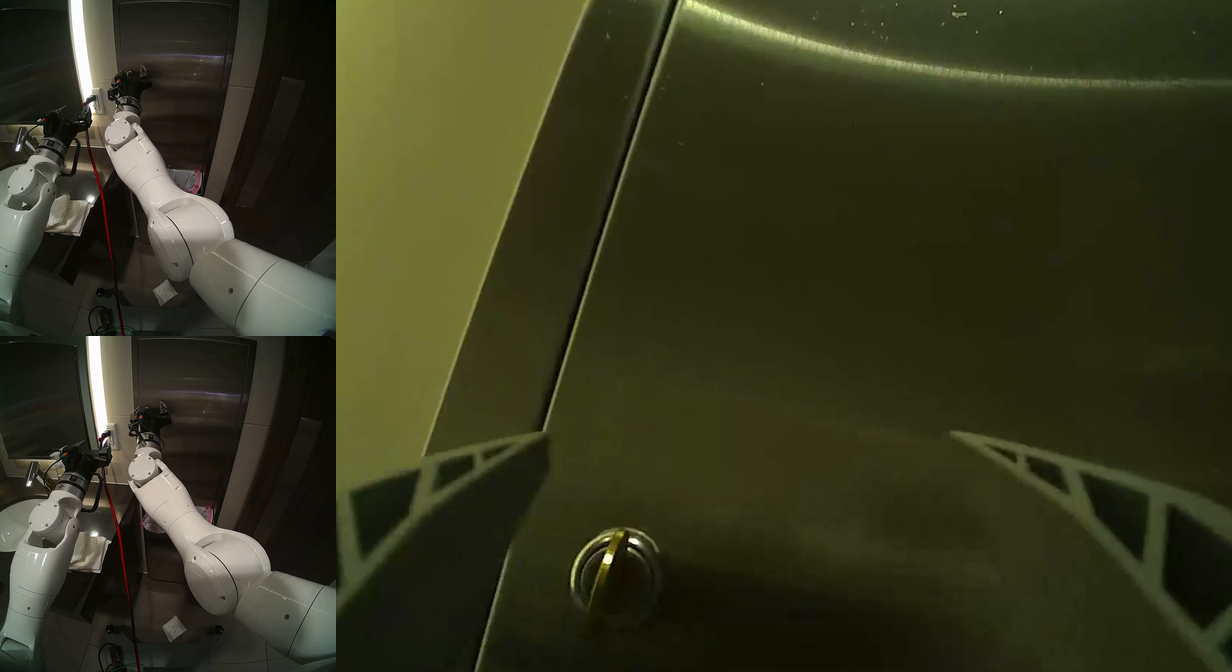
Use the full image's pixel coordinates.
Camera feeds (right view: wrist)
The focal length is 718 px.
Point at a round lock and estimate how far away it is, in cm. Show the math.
Location: (615, 575)
Endpoints: (614, 527), (614, 627)
Apparent size = 627 - 527 = 100 px
Physical size ≈ 2.1 cm
Depth = focal length * physical size / apparent size = 718 * 2.1 / 100 = 15.1 cm
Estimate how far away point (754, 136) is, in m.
0.190
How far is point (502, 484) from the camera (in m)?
0.099
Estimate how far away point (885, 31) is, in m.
0.202
